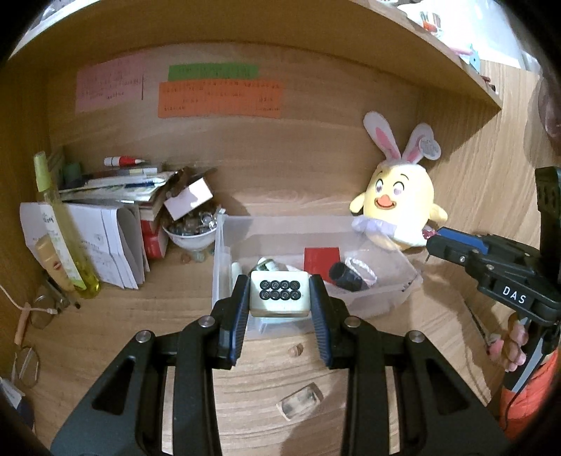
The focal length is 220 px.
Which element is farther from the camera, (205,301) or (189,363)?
(205,301)

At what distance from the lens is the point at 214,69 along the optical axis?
265 mm

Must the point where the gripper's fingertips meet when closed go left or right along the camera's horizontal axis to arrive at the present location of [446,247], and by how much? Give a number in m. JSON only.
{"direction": "right", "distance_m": 0.142}

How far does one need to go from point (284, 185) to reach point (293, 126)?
0.117 meters

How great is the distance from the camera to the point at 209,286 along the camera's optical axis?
0.965 feet

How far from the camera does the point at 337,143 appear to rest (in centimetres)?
39.3

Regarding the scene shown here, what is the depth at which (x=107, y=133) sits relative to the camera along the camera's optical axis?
26.0 centimetres

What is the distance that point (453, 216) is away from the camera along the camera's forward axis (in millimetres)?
328

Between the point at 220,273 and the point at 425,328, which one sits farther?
the point at 425,328

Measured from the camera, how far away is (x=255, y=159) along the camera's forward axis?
0.372 metres

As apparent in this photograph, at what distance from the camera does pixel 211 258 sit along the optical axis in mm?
342

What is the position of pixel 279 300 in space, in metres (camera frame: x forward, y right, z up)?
(0.114, 0.000, -0.040)

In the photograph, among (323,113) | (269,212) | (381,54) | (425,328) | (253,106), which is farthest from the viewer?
(269,212)

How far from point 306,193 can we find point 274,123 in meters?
0.158

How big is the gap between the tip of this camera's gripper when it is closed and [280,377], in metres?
0.145

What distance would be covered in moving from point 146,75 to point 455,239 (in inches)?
18.47

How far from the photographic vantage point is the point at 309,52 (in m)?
0.279

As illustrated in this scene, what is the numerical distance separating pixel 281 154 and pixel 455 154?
354 mm

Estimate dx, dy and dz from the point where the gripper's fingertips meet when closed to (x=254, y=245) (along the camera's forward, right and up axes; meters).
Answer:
(0.216, -0.042, 0.004)

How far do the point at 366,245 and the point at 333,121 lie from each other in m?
0.240

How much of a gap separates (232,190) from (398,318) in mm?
359

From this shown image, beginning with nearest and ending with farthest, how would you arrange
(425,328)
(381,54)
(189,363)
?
1. (189,363)
2. (381,54)
3. (425,328)

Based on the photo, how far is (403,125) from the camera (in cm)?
39.4

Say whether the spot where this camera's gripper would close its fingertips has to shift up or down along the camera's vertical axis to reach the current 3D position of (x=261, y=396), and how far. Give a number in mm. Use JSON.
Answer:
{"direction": "down", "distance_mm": 141}

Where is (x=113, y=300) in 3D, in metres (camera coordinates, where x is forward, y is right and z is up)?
(0.231, -0.243, -0.108)

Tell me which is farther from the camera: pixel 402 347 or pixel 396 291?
pixel 396 291

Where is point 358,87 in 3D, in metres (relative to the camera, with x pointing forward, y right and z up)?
(0.332, 0.150, 0.269)
